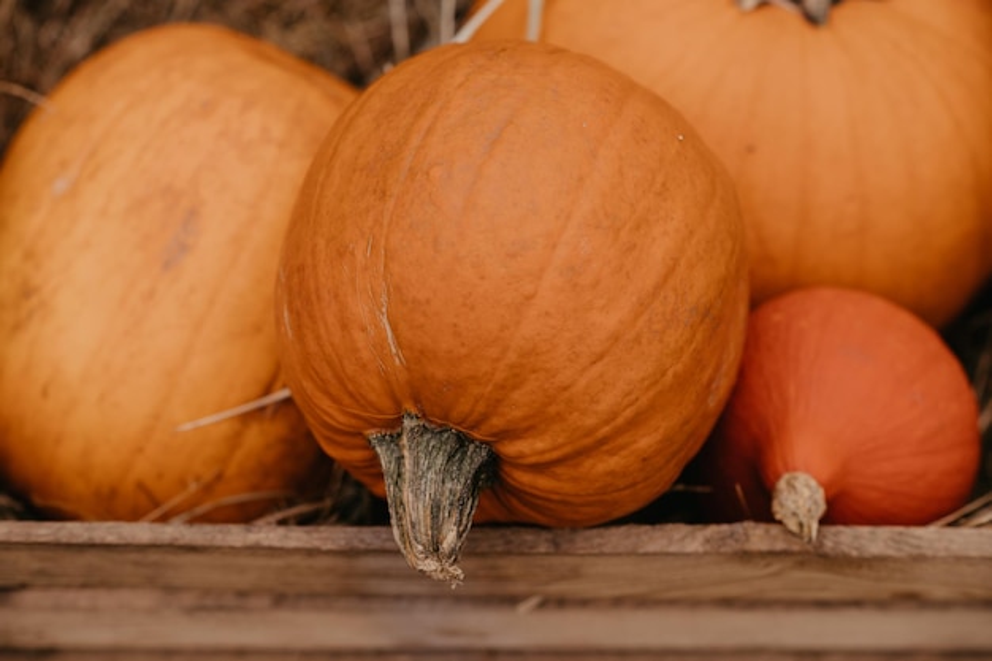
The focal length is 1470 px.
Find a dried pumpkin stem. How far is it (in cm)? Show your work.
Pixel: (433, 492)
Opposite edges: (425, 422), (439, 579)
Size in pixels = √((439 − 425)² + (579 − 422)²) = 158 px
Real size ≈ 7.0 cm
Distance from the camera = focal length × real size ÷ size in pixels = 1470 × 7.0 ÷ 158 = 65.1 cm
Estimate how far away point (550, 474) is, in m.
0.681
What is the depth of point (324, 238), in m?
0.675
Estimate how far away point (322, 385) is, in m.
0.688
